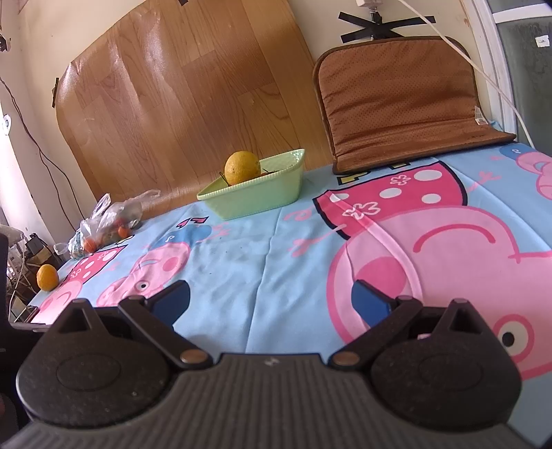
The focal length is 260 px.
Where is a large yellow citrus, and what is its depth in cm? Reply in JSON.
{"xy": [242, 167], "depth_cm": 41.3}
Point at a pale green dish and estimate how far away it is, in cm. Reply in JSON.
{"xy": [273, 190], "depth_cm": 36.2}
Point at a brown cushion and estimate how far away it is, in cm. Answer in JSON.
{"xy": [399, 98], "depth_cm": 43.9}
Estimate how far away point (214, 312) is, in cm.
21.8
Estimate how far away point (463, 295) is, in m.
0.133
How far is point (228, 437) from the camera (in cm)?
3.3
